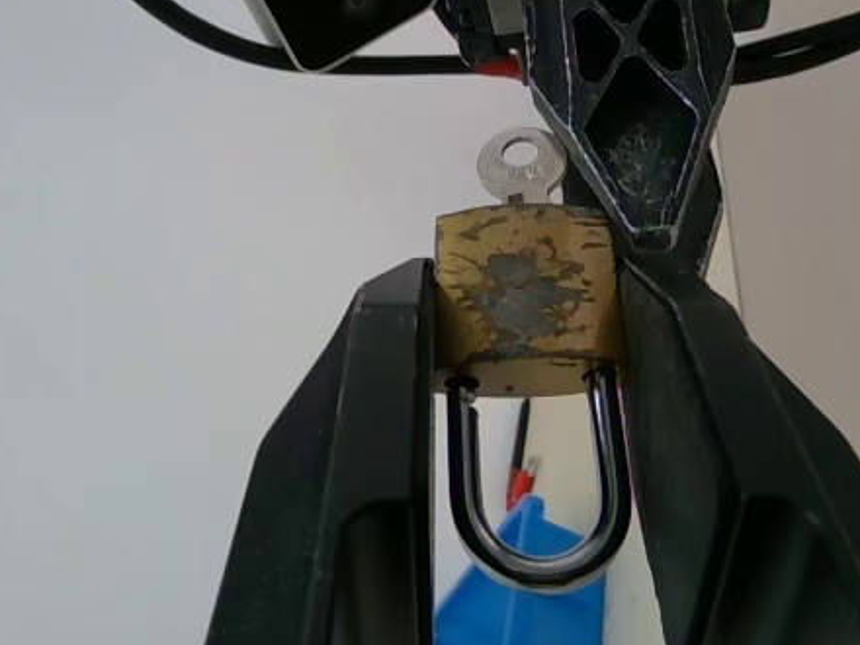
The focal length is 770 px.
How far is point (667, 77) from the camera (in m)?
0.104
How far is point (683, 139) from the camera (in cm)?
10.2
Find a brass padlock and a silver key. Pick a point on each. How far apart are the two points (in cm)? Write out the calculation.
Brass padlock: pixel (522, 290), depth ≈ 9.5 cm
Silver key: pixel (518, 165), depth ≈ 10.7 cm
Offset in the image plane ≈ 1.7 cm
Depth offset = 10.7 - 9.5 = 1.2 cm
Straight-line distance = √(offset in the image plane² + depth offset²) = √(1.7² + 1.2²) = 2.1 cm
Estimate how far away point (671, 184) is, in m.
0.101
